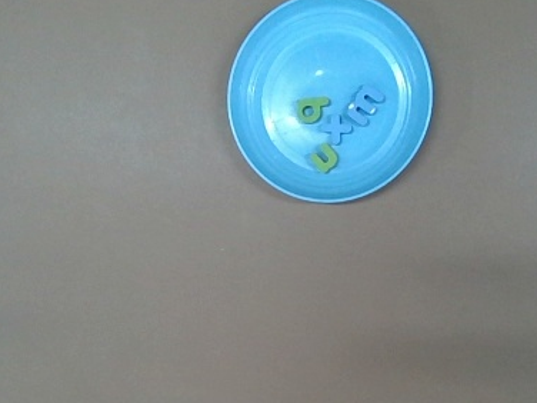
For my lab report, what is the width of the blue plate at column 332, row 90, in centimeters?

19.9 cm

